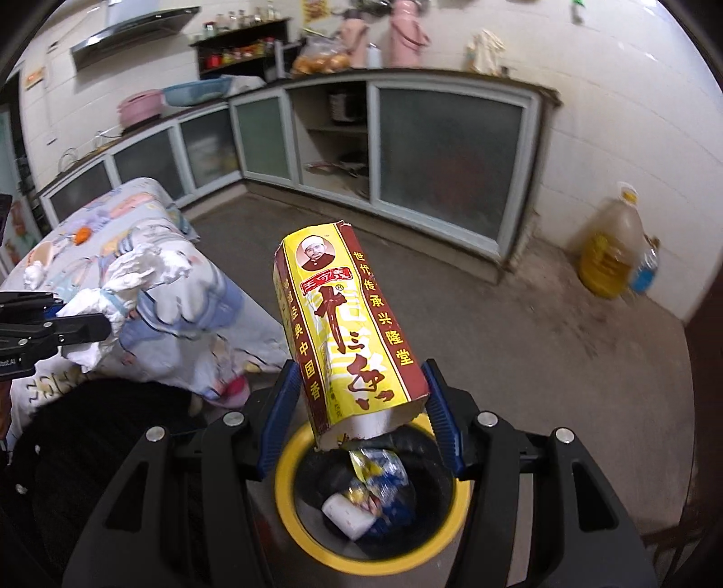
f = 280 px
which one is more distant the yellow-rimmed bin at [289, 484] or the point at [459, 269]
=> The point at [459, 269].
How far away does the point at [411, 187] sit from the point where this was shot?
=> 102.6cm.
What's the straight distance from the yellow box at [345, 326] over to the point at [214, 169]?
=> 197.4cm.
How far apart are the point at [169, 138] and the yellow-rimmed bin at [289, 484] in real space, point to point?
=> 183.2cm.
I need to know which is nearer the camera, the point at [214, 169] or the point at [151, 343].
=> The point at [151, 343].
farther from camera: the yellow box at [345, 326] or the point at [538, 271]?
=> The point at [538, 271].
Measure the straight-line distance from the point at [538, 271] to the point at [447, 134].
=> 71.7cm.
